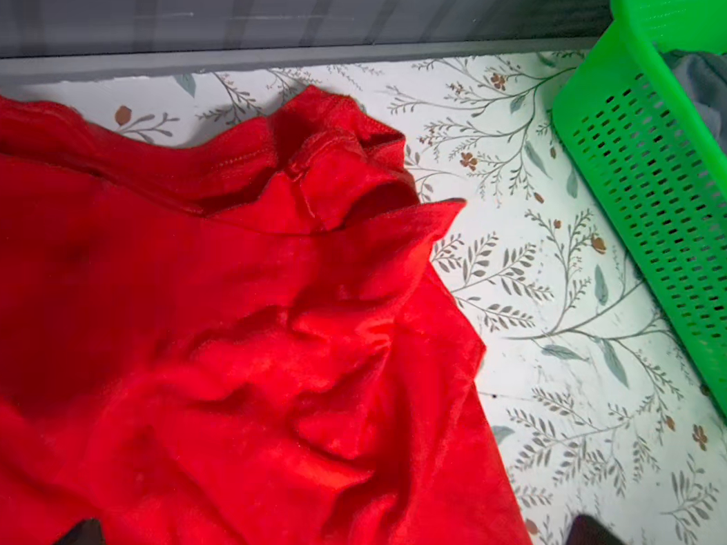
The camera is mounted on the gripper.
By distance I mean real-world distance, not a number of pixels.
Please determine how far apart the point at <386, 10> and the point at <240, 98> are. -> Close to 14.0 cm.
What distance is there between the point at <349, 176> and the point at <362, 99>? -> Straight line: 8.5 cm.
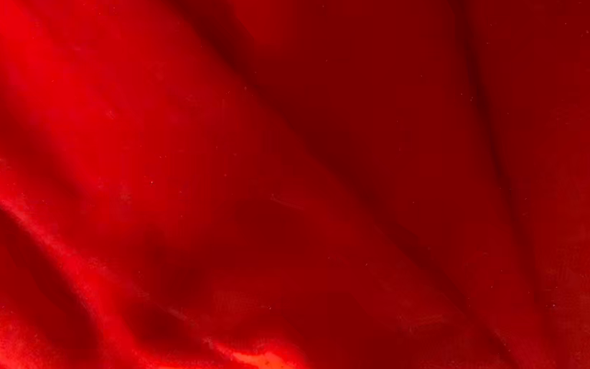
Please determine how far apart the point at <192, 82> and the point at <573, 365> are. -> Close to 8.8 cm.
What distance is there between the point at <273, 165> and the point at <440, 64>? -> Straight line: 3.1 cm.
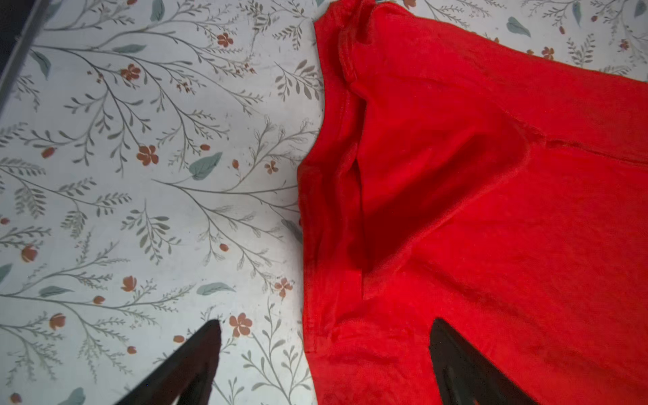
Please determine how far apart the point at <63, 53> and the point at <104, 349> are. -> Close to 24.5 cm.
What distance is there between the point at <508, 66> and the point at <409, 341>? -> Straight line: 28.1 cm.
